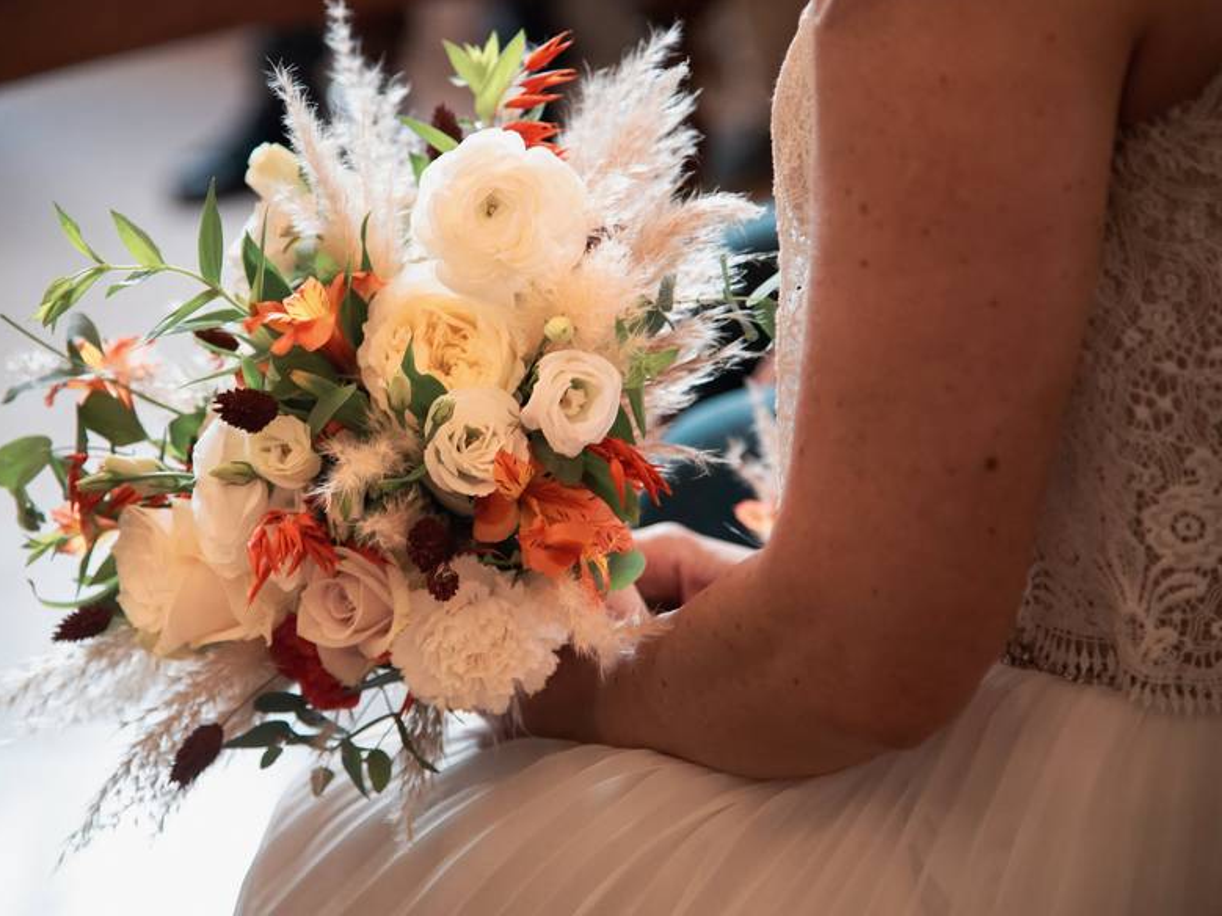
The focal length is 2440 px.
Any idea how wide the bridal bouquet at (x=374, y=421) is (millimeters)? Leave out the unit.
308
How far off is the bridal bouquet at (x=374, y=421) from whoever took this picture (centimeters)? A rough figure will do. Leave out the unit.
104
